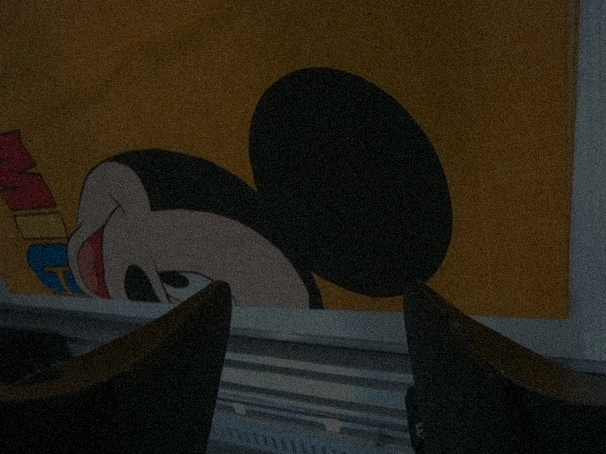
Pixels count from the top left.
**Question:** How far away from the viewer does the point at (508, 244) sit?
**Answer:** It's roughly 272 mm from the lens.

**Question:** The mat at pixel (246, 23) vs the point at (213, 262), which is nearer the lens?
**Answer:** The mat at pixel (246, 23).

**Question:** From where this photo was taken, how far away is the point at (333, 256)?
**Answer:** Close to 330 mm.

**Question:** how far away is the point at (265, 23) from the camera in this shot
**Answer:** Approximately 273 mm.

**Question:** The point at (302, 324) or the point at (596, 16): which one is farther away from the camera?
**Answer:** Farther: the point at (302, 324)

